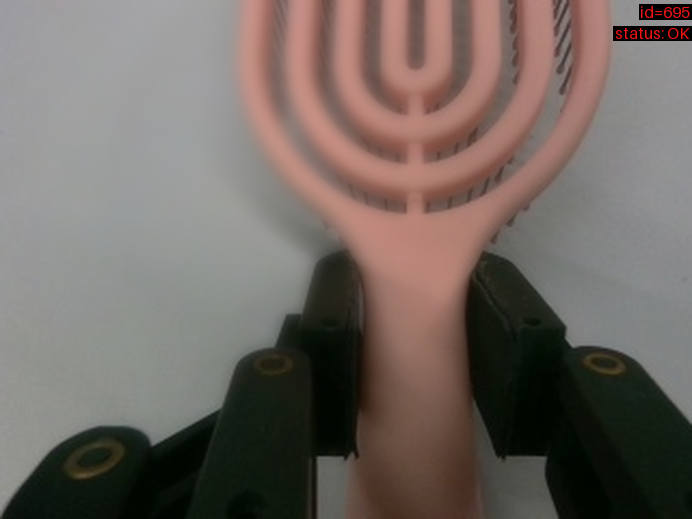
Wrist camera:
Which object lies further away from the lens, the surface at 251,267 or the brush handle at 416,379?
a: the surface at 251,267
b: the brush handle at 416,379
a
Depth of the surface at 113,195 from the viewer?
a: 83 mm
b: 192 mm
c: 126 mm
c
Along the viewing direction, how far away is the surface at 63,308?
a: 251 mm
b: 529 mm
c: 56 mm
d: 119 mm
d
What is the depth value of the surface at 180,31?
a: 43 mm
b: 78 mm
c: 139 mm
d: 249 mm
c
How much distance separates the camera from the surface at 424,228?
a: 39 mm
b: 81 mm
b
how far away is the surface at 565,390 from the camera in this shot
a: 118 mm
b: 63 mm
b
